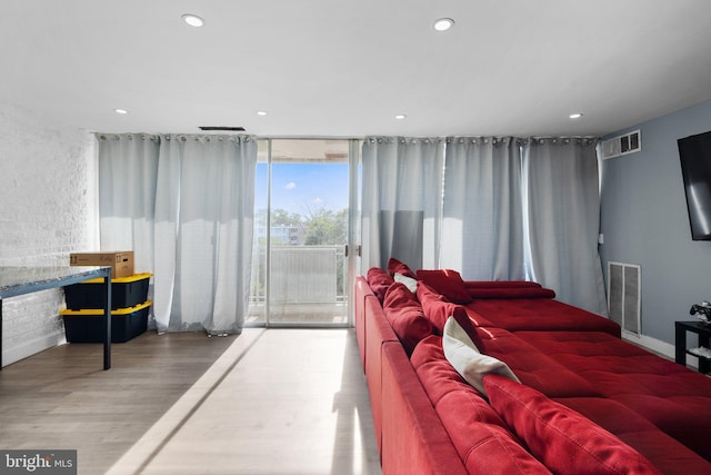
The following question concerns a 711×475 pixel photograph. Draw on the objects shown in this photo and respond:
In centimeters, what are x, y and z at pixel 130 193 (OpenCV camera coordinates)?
(-271, -53, 382)

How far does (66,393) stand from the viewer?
7.89 feet

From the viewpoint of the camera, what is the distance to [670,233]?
122 inches

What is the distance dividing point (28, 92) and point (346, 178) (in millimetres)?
3025

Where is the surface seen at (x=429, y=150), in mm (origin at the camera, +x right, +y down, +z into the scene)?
(926, -1086, 3975)

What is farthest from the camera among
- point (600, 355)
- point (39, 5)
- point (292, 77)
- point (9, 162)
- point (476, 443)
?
point (9, 162)

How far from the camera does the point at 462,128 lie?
3.57 m

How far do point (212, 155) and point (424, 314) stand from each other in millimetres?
3293

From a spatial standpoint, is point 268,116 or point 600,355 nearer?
point 600,355

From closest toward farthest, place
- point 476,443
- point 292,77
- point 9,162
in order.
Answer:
point 476,443
point 292,77
point 9,162

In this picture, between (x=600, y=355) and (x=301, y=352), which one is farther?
(x=301, y=352)

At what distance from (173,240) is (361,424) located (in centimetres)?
310

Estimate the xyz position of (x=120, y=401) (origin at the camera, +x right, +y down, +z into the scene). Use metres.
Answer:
(-1.71, 1.19, 2.31)

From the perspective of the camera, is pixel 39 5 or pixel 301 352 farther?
pixel 301 352

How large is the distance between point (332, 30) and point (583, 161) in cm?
364

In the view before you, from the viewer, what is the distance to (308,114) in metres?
3.12

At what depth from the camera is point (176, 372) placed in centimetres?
278

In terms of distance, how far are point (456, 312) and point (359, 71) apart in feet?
5.89

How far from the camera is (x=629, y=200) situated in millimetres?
3551

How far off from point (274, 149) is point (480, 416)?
386 centimetres

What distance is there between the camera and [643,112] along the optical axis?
3076 millimetres

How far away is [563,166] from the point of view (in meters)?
3.93

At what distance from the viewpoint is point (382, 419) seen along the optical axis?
155 cm
